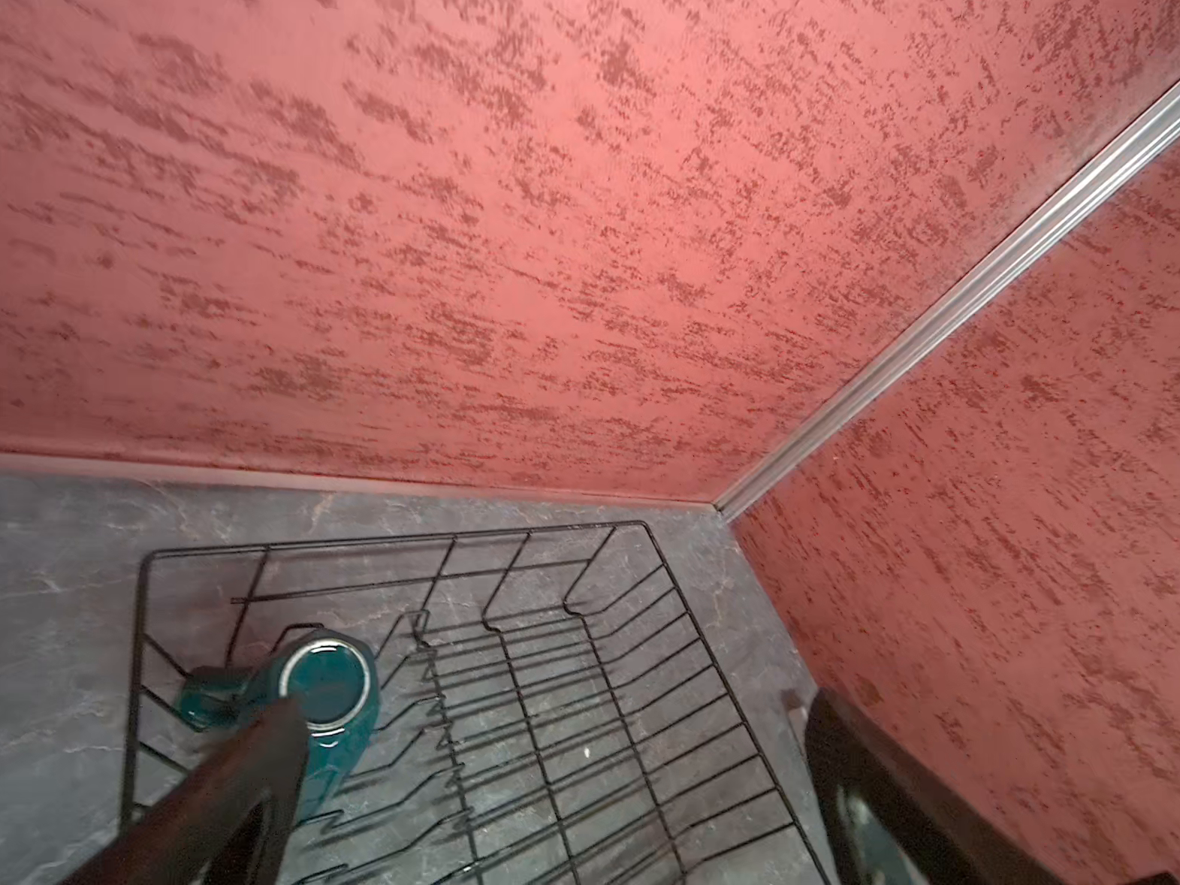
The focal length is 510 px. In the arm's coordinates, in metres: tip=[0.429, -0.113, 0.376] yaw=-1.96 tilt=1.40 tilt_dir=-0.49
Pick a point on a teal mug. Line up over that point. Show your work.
Teal mug: at (328, 684)
Spot straight below the gripper: below the picture
Gap right in the picture: about -0.018 m
Gap up in the picture: about 0.095 m
Picture right, in the arm's axes = (cos(yaw), sin(yaw)) = (cos(-1.96), sin(-1.96)) = (-0.379, -0.925)
Picture up, in the arm's axes = (-sin(yaw), cos(yaw)) = (0.925, -0.379)
Move = gap right * picture right + gap up * picture up = -0.018 * (-0.379, -0.925) + 0.095 * (0.925, -0.379) = (0.095, -0.019) m
New position = tip + move = (0.429, -0.113) + (0.095, -0.019) = (0.524, -0.132) m
Distance to move = sqrt(0.095^2 + (-0.019)^2) = 0.097 m
Lined up already (within 0.02 m)? 0.097 >= 0.02, so no
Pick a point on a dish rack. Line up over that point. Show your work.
Dish rack: at (526, 732)
Spot straight below the gripper: below the picture
Gap right in the picture: about 0.180 m
Gap up in the picture: about 0.164 m
Picture right, in the arm's axes = (cos(yaw), sin(yaw)) = (cos(-1.96), sin(-1.96)) = (-0.379, -0.925)
Picture up, in the arm's axes = (-sin(yaw), cos(yaw)) = (0.925, -0.379)
Move = gap right * picture right + gap up * picture up = 0.180 * (-0.379, -0.925) + 0.164 * (0.925, -0.379) = (0.083, -0.229) m
New position = tip + move = (0.429, -0.113) + (0.083, -0.229) = (0.512, -0.342) m
Distance to move = sqrt(0.083^2 + (-0.229)^2) = 0.244 m
Lined up already (within 0.02 m)? 0.244 >= 0.02, so no
